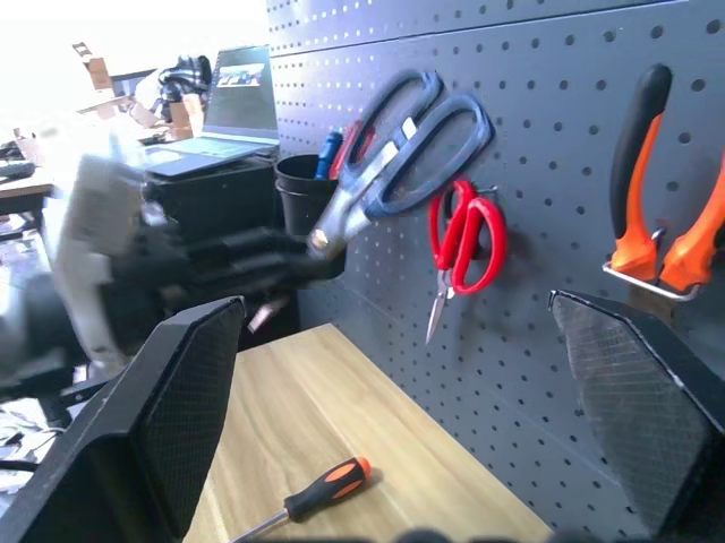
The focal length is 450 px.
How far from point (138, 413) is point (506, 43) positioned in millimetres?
296

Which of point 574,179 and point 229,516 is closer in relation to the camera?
point 574,179

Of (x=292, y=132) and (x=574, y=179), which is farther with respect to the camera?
(x=292, y=132)

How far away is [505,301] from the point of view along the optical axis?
34.4cm

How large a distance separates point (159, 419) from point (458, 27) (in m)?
0.326

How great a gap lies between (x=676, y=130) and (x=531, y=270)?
5.00 inches

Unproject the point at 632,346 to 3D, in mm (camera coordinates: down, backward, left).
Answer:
(13, -76, -47)

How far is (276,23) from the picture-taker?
0.621 metres

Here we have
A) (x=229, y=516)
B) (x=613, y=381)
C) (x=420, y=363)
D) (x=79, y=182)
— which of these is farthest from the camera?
(x=420, y=363)

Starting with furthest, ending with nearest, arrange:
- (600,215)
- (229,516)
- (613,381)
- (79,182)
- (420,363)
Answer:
(420,363) → (229,516) → (600,215) → (79,182) → (613,381)

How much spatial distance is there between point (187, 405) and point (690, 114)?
0.794 feet

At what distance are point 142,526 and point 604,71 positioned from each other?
269mm

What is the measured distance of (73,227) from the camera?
17.0 centimetres

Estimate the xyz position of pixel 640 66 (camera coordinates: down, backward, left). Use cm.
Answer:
(-10.0, -21.3, -13.7)

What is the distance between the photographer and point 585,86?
0.240m

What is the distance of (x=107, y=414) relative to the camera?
0.204ft

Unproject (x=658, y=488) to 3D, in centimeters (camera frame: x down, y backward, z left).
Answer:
(3.4, -6.9, -4.7)

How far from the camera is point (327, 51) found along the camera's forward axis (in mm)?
484

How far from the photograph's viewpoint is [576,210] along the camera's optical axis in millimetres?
271

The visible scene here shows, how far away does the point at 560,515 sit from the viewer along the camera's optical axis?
370mm

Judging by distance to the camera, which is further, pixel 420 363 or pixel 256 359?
pixel 256 359

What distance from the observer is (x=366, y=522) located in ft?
1.284

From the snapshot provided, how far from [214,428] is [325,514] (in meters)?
0.372
